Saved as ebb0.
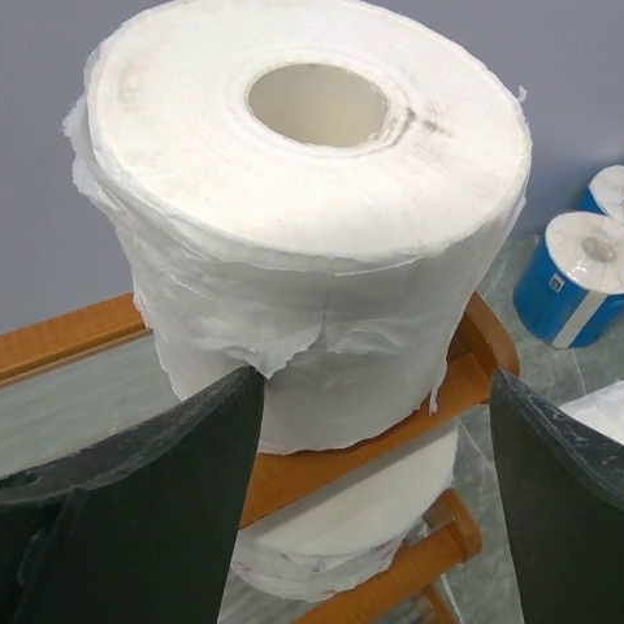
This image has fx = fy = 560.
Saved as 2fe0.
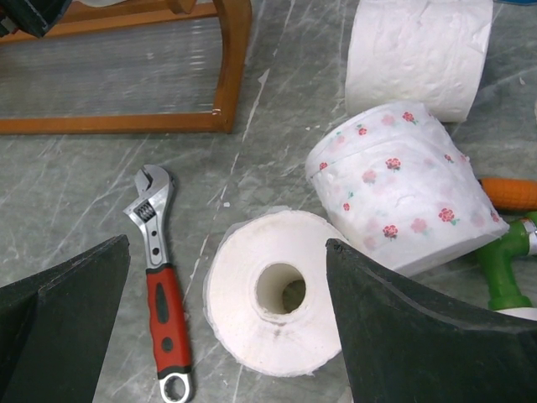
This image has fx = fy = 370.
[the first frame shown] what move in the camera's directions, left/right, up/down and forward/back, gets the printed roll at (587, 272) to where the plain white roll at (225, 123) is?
Left 0.224 m, up 0.003 m, back 0.410 m.
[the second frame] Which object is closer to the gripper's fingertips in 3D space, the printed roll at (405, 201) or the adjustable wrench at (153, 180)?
The printed roll.
